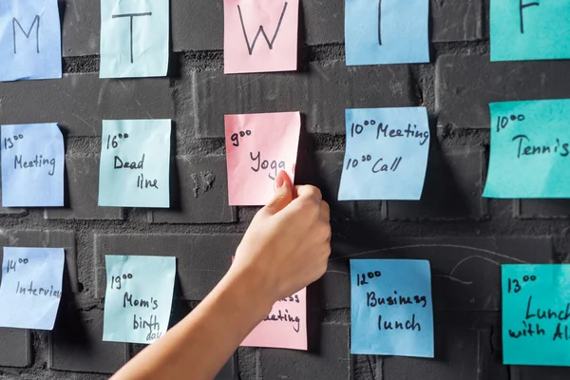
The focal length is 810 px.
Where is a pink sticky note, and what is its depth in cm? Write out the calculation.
Pixel: (259, 154)
Opposite edges: (237, 205), (276, 113)
Apparent size = √((276 - 237)² + (205 - 113)²) = 100 px
Real size ≈ 8.2 cm
Distance from the camera = focal length · real size / apparent size = 810 · 8.2 / 100 = 66.4 cm
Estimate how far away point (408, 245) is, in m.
0.65
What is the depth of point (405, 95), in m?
0.64
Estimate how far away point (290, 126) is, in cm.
65.7
